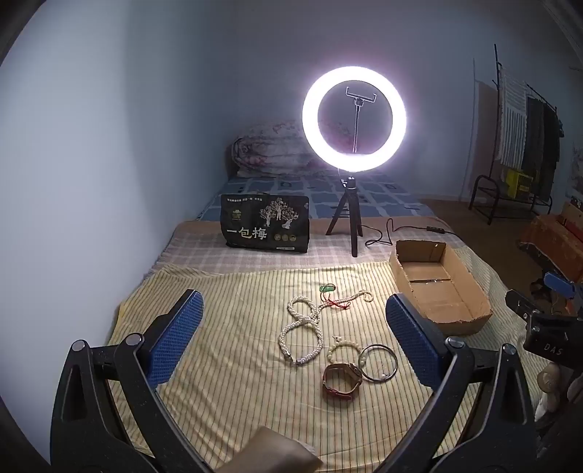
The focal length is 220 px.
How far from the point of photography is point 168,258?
1.785 feet

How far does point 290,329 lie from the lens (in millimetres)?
373

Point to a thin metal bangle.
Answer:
(377, 363)

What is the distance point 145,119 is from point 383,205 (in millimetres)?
921

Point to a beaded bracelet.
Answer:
(343, 351)

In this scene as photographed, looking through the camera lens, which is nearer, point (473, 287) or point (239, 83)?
point (473, 287)

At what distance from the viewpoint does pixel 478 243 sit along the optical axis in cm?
118.8

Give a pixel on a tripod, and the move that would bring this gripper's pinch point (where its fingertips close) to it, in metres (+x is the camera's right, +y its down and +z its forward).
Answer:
(352,199), offset (0.154, -0.112, 0.426)

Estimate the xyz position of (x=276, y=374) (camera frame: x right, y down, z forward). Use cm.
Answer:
(-2.4, 22.2, 29.0)

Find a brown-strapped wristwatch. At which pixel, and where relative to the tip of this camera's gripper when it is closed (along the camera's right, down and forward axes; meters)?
(341, 378), offset (0.076, 0.191, 0.148)

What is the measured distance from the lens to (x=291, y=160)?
1243 millimetres

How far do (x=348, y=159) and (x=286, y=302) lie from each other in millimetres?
353

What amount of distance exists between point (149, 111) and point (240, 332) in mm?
590

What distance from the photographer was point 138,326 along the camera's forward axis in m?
0.34

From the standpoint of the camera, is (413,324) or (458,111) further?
(458,111)

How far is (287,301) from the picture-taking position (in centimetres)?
43.3

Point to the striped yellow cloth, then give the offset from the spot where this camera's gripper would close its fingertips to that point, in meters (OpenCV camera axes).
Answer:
(226, 364), offset (-0.104, 0.180, 0.170)

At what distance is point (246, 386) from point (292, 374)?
73mm

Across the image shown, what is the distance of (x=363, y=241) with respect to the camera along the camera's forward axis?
631 mm

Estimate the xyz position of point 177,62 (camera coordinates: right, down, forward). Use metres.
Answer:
(-0.392, -0.572, 0.535)

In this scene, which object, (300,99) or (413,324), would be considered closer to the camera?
(413,324)

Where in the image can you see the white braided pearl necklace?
[301,327]

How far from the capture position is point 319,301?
431 mm
